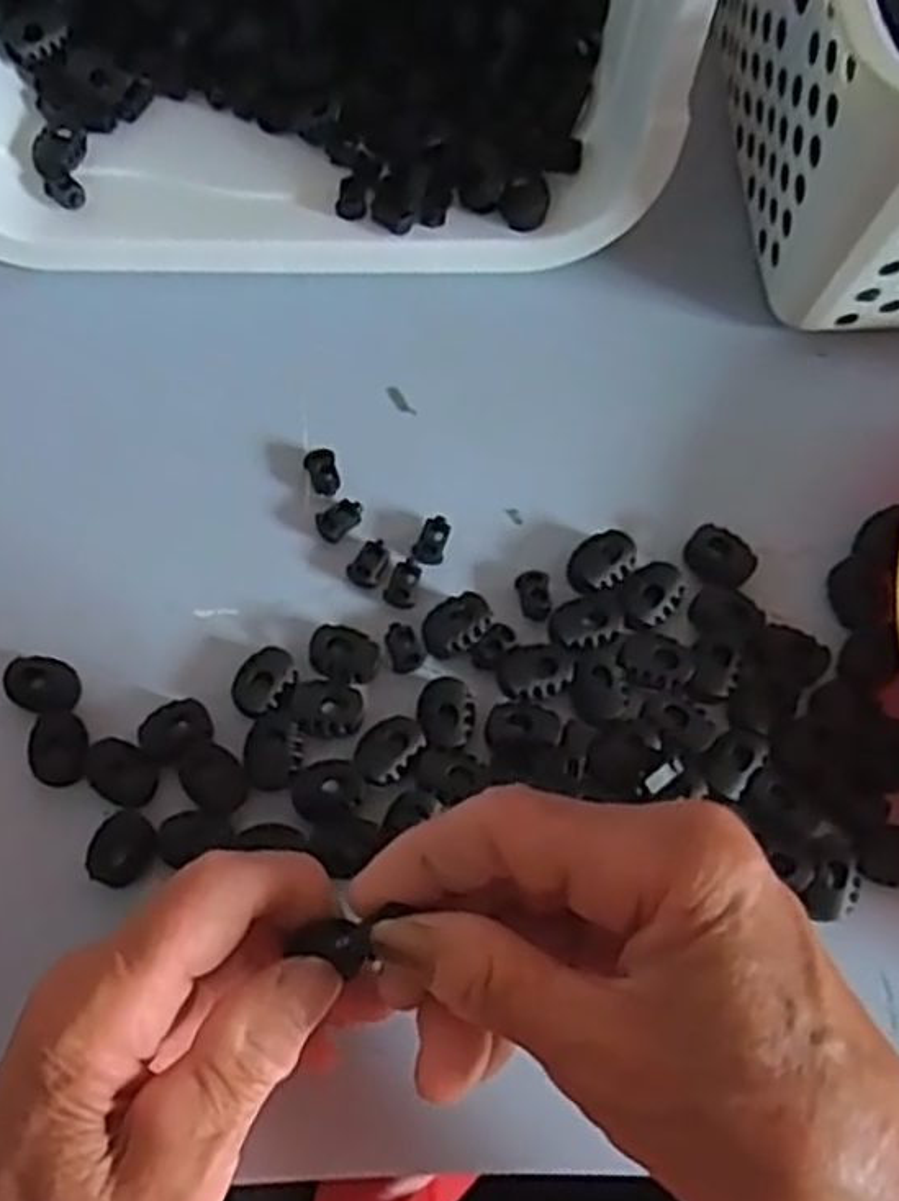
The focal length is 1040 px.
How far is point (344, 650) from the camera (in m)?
0.32
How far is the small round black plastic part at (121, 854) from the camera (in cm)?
30.0
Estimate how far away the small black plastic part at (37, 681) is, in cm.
31.5
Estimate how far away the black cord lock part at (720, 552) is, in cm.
33.2
